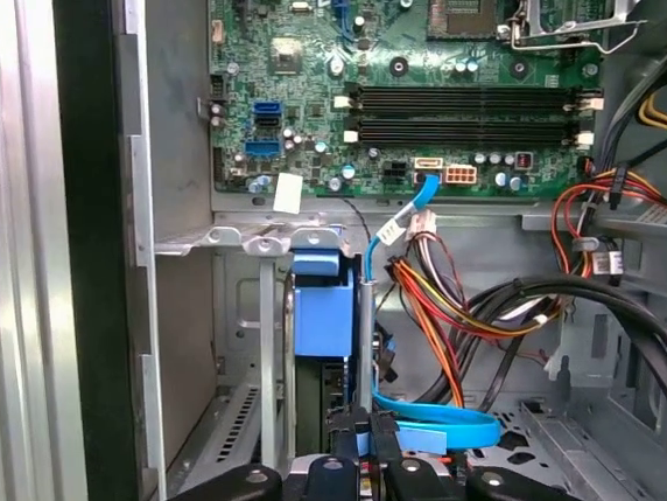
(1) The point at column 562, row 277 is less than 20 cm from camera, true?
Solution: no
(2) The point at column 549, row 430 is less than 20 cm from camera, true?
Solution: no
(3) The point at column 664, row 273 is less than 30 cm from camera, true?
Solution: yes
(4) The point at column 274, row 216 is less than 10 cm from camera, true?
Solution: no
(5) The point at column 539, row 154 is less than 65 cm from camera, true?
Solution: yes
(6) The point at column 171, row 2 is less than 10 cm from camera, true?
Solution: no
